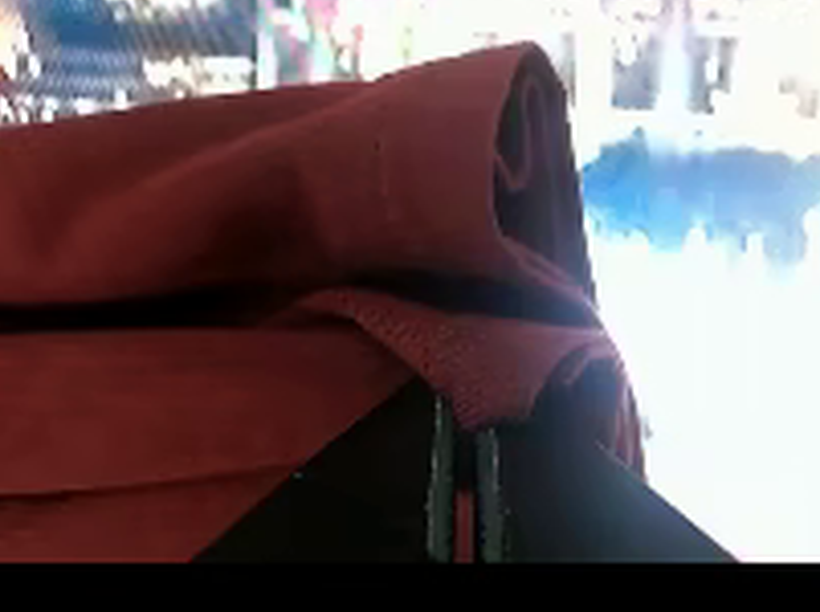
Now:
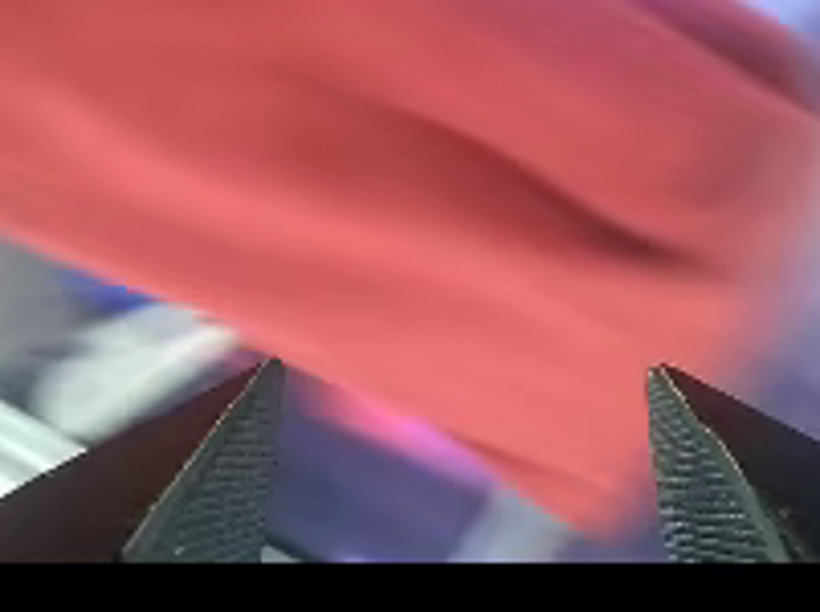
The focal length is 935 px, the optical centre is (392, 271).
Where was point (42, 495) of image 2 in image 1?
on the gripper
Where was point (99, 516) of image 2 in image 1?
on the gripper
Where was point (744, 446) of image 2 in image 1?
on the gripper
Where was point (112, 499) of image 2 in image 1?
on the gripper
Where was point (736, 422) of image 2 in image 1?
on the gripper
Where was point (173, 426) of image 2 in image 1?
on the gripper
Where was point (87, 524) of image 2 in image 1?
on the gripper
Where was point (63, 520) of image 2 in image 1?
on the gripper
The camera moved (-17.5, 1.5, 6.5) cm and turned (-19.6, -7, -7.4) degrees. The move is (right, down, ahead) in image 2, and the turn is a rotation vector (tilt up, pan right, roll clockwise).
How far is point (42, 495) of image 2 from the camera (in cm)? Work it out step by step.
Same point in image 1: it moves with the camera, so can't triangulate
Depth ≈ 11.7 cm
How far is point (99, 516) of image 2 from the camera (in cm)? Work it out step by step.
Same point in image 1: it moves with the camera, so can't triangulate
Depth ≈ 11.5 cm
